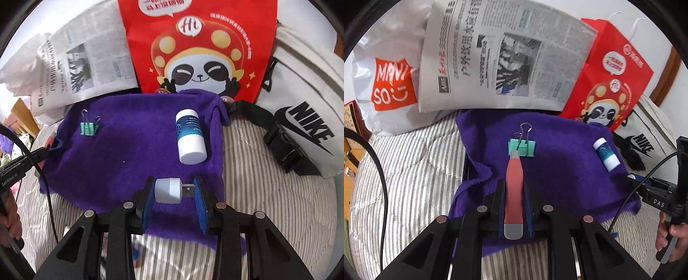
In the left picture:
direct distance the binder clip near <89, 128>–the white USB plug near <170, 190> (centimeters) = 22.0
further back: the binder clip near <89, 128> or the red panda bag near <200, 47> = binder clip
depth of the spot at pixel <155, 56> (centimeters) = 17.5
